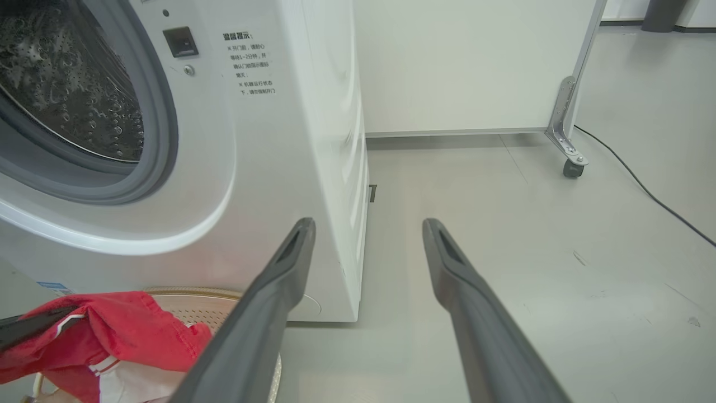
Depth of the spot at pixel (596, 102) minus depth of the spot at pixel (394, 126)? Just about 24.2 centimeters.
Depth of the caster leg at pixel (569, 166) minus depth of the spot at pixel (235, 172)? Just about 45.7 centimeters.
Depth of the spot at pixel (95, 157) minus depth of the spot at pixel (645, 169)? Just about -36.7 centimeters.
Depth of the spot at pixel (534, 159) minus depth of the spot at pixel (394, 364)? Just about 39.1 centimeters.
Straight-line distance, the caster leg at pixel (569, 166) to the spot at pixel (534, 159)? About 11.6 centimeters.
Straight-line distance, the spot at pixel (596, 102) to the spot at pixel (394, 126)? Estimated: 94.1 centimeters.
